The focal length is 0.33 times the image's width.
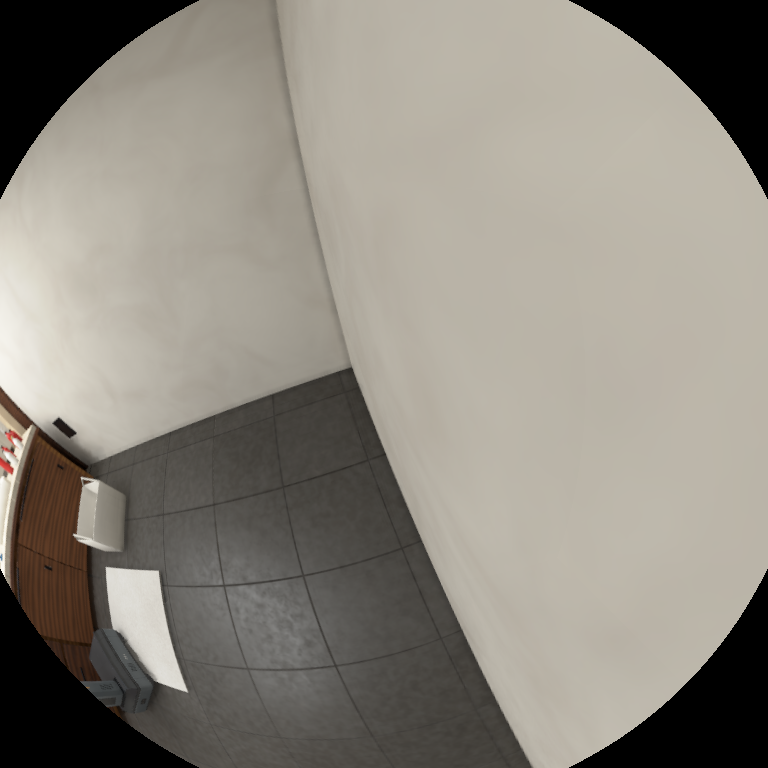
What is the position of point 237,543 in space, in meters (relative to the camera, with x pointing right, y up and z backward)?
(-0.792, -0.863, -1.042)

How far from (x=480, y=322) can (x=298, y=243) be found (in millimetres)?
1205

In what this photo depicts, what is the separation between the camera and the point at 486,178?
8.4cm

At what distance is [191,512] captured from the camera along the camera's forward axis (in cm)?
114.3

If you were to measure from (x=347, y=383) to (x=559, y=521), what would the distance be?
161.6 cm

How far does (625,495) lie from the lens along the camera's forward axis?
0.063 metres

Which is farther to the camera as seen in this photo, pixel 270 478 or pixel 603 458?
pixel 270 478

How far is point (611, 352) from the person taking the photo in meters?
0.063

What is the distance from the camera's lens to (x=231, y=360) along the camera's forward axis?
137.4 cm

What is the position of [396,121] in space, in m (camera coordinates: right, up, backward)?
(0.009, 0.190, -0.116)

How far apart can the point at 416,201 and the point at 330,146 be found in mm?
331

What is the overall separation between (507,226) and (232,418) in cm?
189.7

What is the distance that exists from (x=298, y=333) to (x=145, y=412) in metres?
1.382

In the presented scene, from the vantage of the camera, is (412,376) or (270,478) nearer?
(412,376)

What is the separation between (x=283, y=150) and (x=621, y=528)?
4.352ft

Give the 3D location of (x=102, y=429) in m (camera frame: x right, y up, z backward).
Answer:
(-2.383, -0.385, -1.196)

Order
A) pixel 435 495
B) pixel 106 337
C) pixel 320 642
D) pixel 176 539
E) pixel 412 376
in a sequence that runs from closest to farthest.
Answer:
1. pixel 412 376
2. pixel 435 495
3. pixel 320 642
4. pixel 106 337
5. pixel 176 539

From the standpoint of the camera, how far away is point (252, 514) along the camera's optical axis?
1154 millimetres

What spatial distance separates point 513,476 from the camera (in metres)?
0.153

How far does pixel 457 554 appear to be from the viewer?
0.396 m

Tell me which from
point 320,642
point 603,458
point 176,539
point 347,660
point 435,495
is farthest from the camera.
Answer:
point 176,539

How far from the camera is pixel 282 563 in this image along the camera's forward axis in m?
0.985
